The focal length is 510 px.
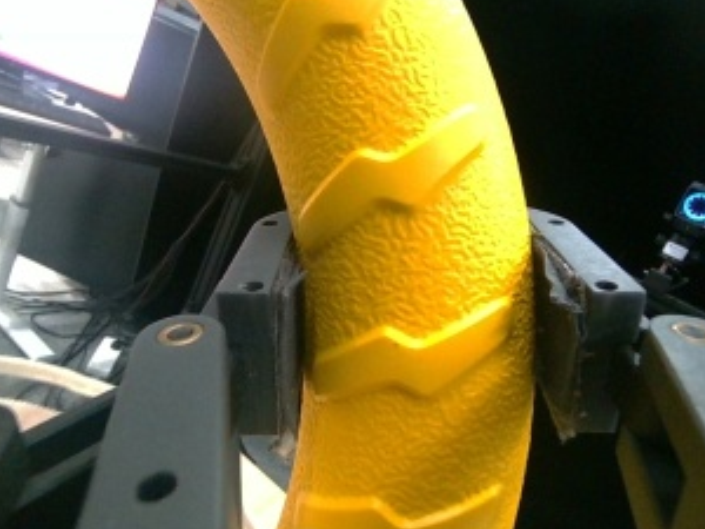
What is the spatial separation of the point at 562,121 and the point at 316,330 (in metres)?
1.16

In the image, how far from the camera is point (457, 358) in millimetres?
83

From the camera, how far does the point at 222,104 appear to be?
1539mm

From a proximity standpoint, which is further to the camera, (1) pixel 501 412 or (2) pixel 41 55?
(2) pixel 41 55

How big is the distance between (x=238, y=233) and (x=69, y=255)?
0.82 meters

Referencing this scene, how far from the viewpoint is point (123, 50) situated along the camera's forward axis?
1633 millimetres

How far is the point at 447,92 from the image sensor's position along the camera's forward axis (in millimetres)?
80

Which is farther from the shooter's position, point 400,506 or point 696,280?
point 696,280

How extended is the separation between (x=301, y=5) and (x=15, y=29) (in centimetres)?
191.0

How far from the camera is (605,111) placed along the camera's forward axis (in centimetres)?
105.2

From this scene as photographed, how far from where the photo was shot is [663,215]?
3.362 ft

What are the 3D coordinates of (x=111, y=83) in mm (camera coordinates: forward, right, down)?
(1665, -773, -583)

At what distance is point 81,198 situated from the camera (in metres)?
1.87

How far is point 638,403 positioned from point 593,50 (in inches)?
46.34

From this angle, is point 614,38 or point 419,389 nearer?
point 419,389

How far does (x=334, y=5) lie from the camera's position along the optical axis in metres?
0.08

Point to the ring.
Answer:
(407,269)

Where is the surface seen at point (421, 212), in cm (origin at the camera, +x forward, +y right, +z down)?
(8.1, 1.1, -0.8)
